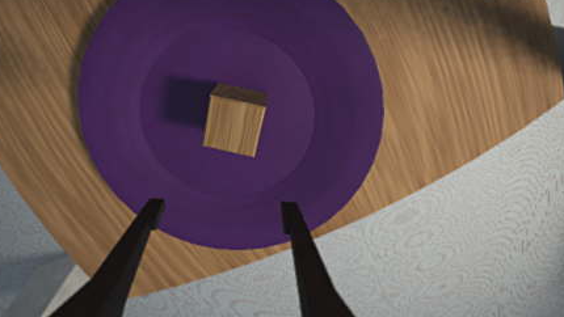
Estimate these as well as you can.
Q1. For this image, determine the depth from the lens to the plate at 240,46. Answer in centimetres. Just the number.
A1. 25

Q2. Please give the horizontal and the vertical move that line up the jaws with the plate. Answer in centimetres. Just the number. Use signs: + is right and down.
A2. [0, -5]

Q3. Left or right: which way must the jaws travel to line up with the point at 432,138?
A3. right

